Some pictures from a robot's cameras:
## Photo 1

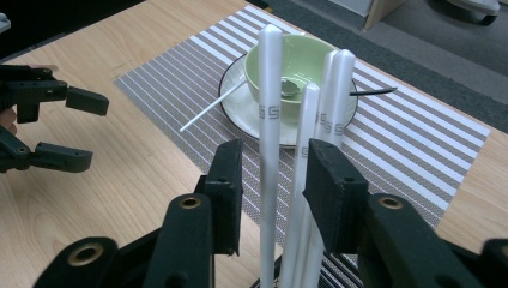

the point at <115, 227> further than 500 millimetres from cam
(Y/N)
N
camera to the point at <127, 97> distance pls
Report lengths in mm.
~383 millimetres
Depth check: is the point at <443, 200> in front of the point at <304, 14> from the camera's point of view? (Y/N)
Y
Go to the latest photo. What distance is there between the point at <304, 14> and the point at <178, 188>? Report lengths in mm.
~1514 millimetres
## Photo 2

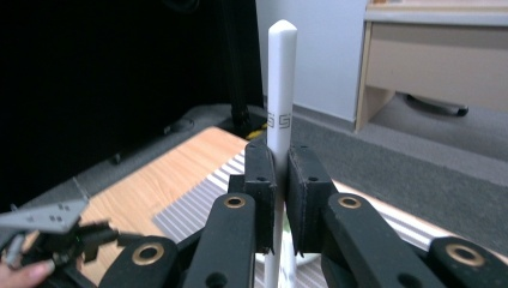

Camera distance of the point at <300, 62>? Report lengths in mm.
~1662 millimetres
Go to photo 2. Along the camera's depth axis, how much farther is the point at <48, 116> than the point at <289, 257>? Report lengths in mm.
~996 millimetres
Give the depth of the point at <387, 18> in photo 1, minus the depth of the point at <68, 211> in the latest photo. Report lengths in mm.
1151 millimetres
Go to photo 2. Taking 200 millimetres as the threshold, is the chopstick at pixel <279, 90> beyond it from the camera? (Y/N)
N
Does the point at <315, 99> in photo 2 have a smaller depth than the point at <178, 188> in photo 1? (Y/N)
N
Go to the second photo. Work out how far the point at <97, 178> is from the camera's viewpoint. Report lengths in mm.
~1533 millimetres
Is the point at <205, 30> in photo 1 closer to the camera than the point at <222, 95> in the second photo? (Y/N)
Y
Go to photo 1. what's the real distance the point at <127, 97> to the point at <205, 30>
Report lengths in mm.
~192 millimetres
